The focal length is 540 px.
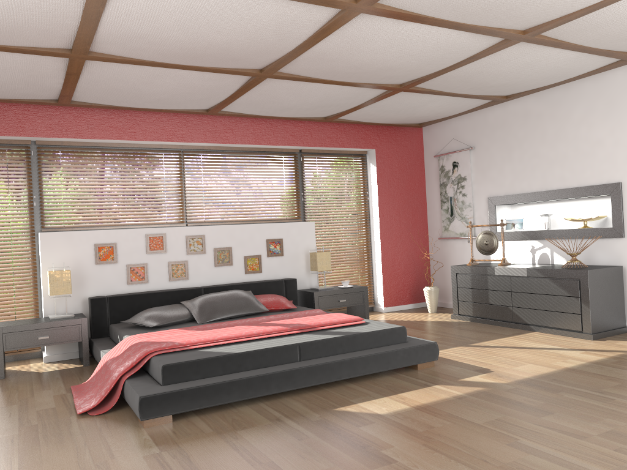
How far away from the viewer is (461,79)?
482 centimetres

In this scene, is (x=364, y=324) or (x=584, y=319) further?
(x=584, y=319)

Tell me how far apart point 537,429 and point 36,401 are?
126 inches

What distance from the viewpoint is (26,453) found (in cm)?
279

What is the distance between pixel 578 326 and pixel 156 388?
3.65 metres

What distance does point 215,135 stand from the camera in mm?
5943

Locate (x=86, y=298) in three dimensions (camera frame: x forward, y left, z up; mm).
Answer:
(5181, 2165, -611)

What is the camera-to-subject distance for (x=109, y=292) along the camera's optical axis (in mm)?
5285

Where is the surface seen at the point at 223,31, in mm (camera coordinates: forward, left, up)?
(3346, 557, 1255)

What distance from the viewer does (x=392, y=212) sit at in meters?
7.07

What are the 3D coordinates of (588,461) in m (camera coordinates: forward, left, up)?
(2.34, -1.18, -0.97)

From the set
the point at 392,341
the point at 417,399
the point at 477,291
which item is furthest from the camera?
the point at 477,291

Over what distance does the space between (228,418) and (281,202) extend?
3667mm

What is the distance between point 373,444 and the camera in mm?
2649

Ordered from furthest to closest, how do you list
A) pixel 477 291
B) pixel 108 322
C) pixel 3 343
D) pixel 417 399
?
pixel 477 291 > pixel 108 322 > pixel 3 343 > pixel 417 399

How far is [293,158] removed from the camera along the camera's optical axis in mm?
6586

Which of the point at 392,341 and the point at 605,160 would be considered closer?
the point at 392,341

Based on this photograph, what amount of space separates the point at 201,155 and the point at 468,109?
3.06m

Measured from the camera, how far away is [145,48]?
3.62 metres

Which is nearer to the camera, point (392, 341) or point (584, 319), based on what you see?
point (392, 341)

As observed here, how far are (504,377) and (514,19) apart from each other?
2.37m

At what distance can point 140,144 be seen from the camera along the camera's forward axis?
18.7ft

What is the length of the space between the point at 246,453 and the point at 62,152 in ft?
13.0
